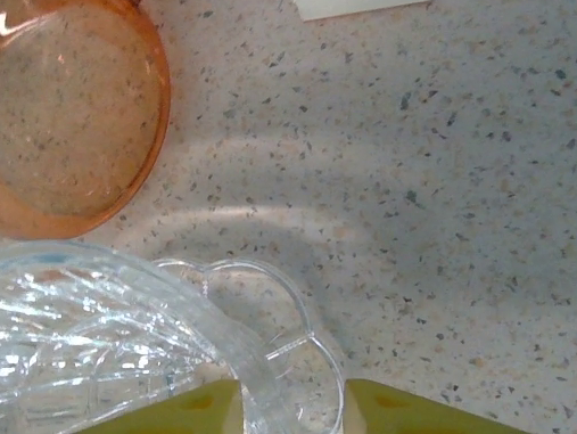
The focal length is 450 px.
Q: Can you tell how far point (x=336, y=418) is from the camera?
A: 15.2 cm
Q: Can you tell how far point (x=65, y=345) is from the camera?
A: 15.6 cm
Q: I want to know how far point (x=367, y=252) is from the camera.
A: 15.2 cm
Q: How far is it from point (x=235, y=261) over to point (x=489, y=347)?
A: 9.1 cm
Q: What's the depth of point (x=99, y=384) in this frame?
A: 16.1 cm
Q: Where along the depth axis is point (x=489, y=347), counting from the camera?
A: 14.2 cm
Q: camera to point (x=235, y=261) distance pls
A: 16.3 cm
